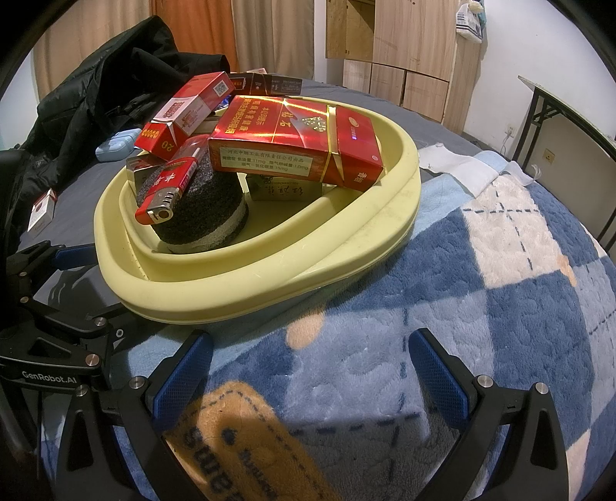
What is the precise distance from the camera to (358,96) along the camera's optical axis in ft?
0.995

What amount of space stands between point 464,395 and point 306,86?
0.473m

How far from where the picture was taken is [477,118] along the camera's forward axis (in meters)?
1.158

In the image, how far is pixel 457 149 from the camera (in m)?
0.196

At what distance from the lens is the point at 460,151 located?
0.193m

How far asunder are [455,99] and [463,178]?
1260 mm

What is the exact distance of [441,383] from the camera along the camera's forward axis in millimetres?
64

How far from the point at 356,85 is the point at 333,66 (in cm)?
31.0

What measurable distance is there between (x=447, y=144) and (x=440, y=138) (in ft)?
0.047

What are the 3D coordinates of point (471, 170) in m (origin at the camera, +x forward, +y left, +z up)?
(0.160, -0.148, 0.080)

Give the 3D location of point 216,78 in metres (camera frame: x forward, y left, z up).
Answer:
(0.110, 0.056, 0.117)

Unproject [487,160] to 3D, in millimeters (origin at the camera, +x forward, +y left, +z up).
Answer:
(176, -191, 105)

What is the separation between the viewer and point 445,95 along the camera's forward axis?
0.842m

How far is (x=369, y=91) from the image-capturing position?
134.2 centimetres

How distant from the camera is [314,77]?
5.400 feet

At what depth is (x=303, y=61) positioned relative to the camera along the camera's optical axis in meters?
1.555
